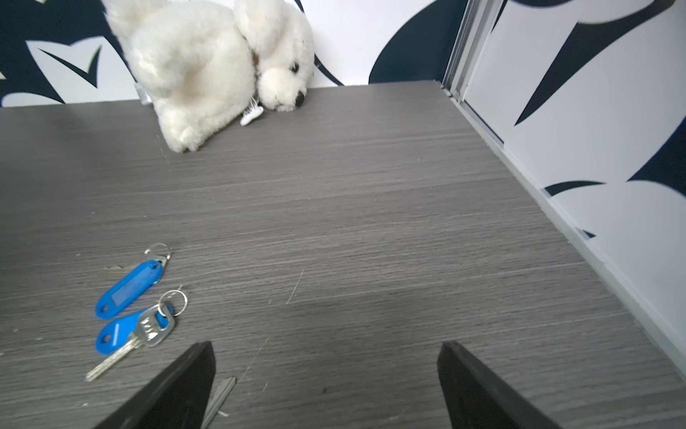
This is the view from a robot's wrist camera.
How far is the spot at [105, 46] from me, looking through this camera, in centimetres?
roughly 35.1 cm
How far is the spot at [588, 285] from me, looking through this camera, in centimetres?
roughly 19.3 cm
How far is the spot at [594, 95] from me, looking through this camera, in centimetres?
roughly 24.6 cm
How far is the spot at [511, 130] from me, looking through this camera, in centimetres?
roughly 34.6 cm
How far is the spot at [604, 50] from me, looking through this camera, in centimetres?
roughly 23.4 cm
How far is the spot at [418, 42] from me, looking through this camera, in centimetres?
roughly 39.5 cm
